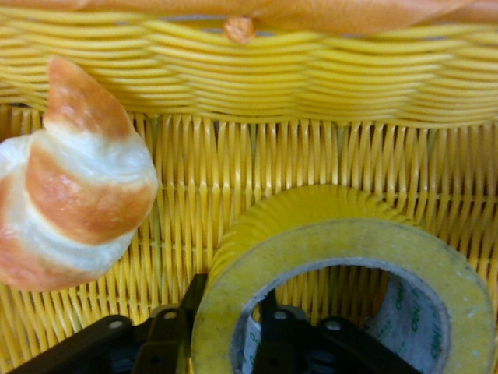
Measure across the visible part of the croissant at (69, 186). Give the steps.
True span ~ 7.8 cm
Edges: (11, 284), (119, 103)
Span in the image = sqrt((119 - 11)**2 + (284 - 103)**2) = 211 px
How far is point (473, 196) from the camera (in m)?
0.147
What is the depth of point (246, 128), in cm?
14.2
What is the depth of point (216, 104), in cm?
12.7
